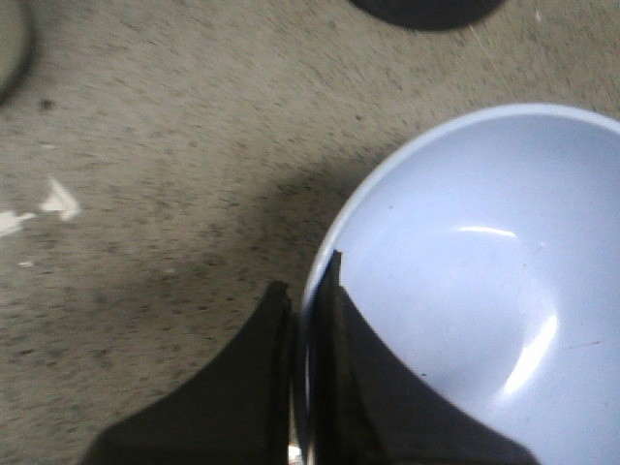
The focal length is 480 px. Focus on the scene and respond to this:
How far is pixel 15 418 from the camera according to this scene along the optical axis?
7.89 inches

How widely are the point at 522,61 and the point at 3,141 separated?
1.035 ft

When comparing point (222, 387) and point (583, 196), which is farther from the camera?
point (583, 196)

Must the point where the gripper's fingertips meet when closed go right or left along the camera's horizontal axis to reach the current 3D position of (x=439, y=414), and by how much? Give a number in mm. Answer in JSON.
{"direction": "right", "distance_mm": 17}

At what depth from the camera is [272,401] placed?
6.5 centimetres

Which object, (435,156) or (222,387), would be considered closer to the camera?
(222,387)

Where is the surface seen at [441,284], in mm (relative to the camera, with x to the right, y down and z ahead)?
(47, 26, 171)

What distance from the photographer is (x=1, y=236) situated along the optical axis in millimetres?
223

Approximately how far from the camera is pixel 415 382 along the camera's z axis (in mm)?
74

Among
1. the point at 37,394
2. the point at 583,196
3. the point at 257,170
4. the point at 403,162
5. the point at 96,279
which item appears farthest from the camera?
the point at 257,170

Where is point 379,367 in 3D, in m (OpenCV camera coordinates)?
(0.011, 0.025, 0.077)

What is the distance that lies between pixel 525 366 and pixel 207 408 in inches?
5.89

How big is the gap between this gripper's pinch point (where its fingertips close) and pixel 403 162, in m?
0.060

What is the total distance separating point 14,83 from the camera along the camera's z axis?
0.246 m

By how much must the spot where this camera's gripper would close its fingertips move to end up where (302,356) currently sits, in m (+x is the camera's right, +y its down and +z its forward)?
(-0.001, -0.001, -0.008)

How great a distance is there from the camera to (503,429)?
171 mm

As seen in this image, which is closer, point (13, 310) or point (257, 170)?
point (13, 310)

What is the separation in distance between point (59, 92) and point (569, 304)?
0.834 ft

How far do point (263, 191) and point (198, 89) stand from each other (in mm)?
69

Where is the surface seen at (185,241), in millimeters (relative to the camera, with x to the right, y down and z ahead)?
(-63, 15, 241)

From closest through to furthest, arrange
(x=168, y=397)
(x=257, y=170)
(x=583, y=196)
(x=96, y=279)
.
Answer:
1. (x=168, y=397)
2. (x=583, y=196)
3. (x=96, y=279)
4. (x=257, y=170)

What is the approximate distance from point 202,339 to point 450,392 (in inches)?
4.60

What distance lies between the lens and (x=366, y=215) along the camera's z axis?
15.2cm

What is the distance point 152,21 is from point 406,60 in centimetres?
15.5

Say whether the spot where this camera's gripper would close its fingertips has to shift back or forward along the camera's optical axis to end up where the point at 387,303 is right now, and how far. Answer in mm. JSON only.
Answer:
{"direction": "forward", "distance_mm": 50}

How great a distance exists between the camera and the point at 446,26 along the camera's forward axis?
310mm

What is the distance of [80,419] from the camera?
206 millimetres
